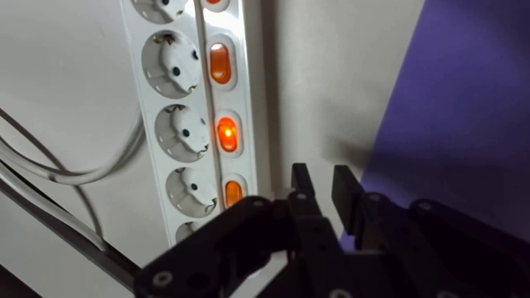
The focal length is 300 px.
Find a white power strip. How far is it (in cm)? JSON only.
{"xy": [196, 38], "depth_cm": 16.5}
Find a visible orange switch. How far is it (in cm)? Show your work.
Pixel: (220, 55)
Endpoints: (218, 42), (222, 83)
Apparent size = √((222 - 218)² + (83 - 42)²) = 41 px
Actual size ≈ 2.2 cm
Depth = focal length · actual size / apparent size = 300 · 2.2 / 41 = 16.1 cm
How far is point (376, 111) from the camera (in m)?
0.193
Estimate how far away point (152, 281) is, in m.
0.080
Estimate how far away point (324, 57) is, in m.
0.190
